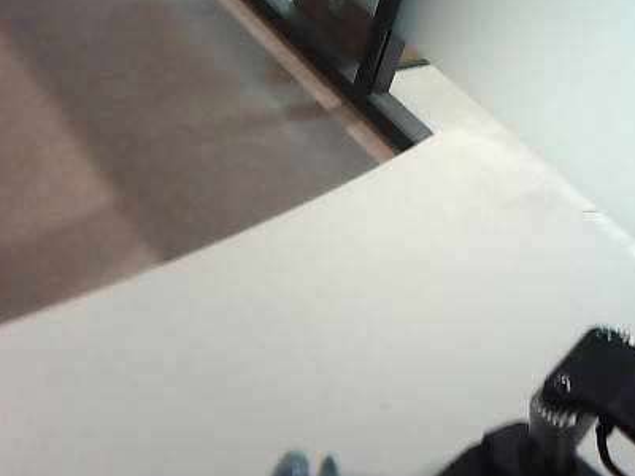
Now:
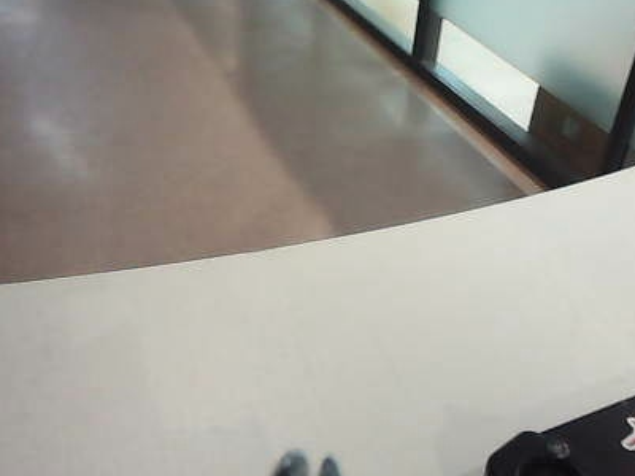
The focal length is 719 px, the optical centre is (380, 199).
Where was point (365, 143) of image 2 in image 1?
[107, 8]
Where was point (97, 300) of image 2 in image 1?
out of view
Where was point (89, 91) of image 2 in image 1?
out of view
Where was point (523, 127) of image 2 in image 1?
out of view
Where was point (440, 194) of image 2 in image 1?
[197, 73]
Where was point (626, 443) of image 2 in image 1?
out of view
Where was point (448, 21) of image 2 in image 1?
out of view
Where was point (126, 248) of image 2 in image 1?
out of view
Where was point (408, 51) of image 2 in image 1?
out of view
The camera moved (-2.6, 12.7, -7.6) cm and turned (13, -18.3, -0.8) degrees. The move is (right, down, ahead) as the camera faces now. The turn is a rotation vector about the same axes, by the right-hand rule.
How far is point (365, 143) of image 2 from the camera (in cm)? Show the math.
In image 1: (107, 8)
Lens distortion: small
Without the rotation = (107, 8) rotated by (-13, 18.3, 0.8) degrees = (355, 181)
Parallax in y = 181 − 143 = 38 px
Pixels from centre = 181 − 199 = -18 px
Depth = (focal length × move down − pixels from centre × move ahead) ÷ parallax = (719 × 12.7 − (-18) × (-7.6)) ÷ 38 = (9131.3 − 136.8) ÷ 38 = 8994.5 ÷ 38 = 236.7 cm
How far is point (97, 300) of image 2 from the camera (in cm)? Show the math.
In image 1: out of view, so can't triangulate
Depth by eye ≈ 40.9 cm
